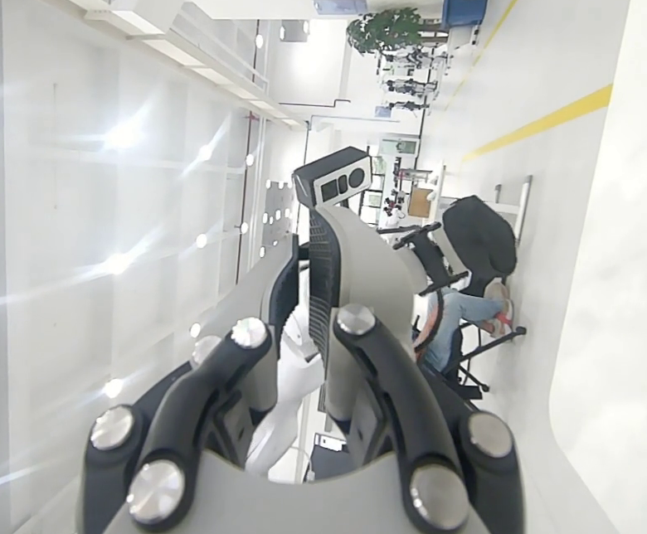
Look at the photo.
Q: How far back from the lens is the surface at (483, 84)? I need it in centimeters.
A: 401.4 centimeters
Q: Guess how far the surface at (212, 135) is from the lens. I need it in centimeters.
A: 643.9 centimeters
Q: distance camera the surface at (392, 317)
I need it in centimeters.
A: 9.8 centimeters
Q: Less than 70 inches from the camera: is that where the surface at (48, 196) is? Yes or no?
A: No
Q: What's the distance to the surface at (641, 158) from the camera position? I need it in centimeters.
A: 37.5 centimeters
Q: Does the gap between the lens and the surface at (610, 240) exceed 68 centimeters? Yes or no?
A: No
